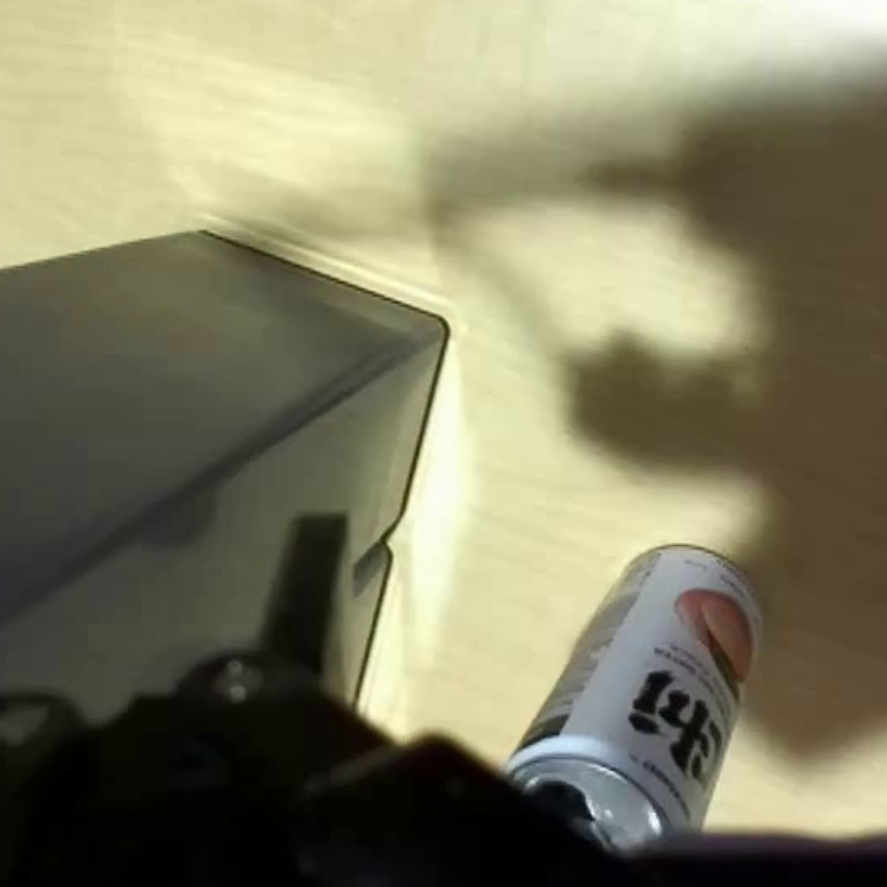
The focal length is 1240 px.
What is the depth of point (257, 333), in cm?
39.3
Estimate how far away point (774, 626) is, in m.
0.454
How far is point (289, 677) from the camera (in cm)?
11.6
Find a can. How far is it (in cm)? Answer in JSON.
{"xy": [614, 761], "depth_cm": 32.7}
